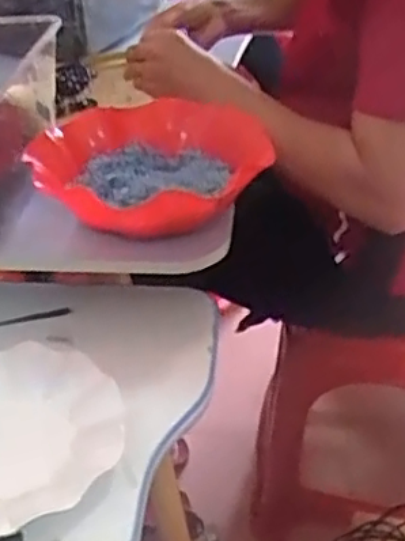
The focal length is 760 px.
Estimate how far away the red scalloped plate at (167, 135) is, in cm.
75.4
